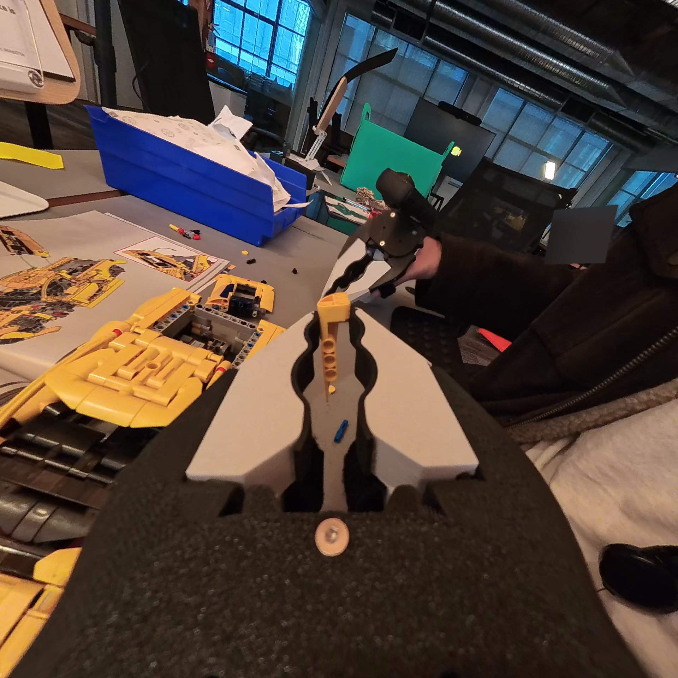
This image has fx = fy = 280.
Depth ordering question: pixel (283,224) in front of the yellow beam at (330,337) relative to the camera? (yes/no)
No.
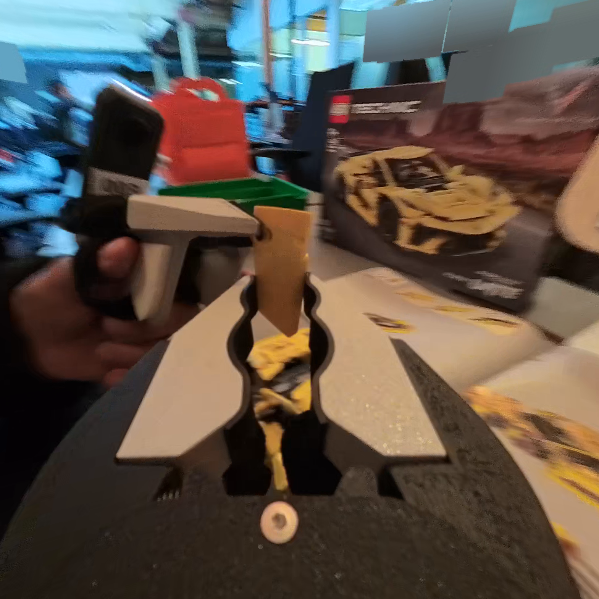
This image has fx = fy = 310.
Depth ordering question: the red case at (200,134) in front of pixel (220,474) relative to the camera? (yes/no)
No.
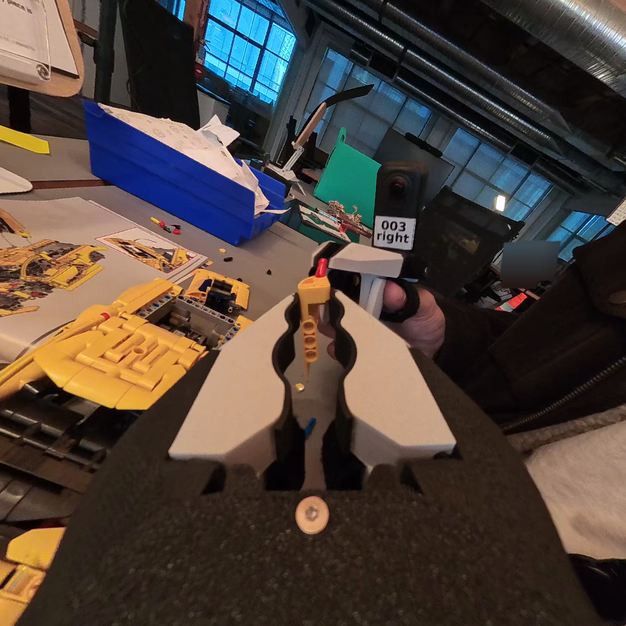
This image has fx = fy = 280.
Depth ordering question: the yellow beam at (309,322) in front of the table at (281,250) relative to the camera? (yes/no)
Yes.
